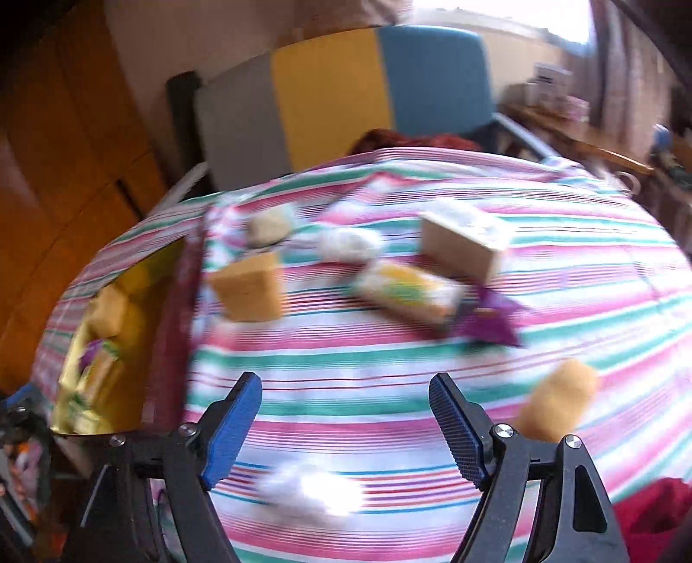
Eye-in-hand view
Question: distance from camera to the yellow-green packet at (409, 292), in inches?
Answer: 9.1 in

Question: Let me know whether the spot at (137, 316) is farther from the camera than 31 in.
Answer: no

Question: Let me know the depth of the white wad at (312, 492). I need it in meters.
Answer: 0.156 m

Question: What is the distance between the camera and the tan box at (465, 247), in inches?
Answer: 9.4 in

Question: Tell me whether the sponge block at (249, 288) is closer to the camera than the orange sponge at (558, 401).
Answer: no

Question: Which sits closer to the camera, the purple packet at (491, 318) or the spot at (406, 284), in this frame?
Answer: the purple packet at (491, 318)

